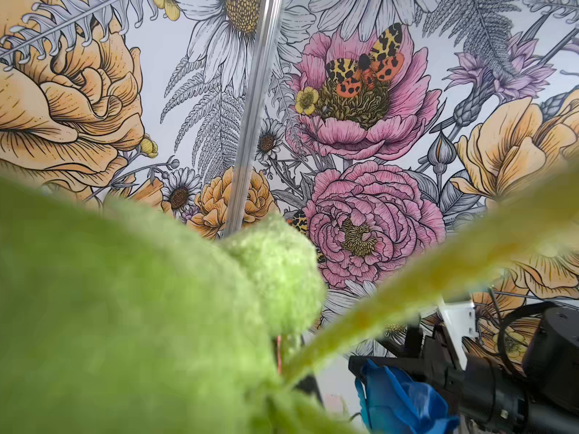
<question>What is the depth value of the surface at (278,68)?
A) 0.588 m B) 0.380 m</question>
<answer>A)</answer>
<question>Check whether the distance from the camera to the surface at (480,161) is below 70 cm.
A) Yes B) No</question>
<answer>A)</answer>
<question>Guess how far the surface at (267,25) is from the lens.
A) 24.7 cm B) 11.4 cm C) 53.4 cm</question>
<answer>C)</answer>
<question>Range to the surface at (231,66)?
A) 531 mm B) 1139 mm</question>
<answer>A)</answer>
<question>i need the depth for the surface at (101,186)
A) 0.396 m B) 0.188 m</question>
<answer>A)</answer>
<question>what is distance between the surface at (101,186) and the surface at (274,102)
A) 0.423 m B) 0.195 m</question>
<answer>A)</answer>
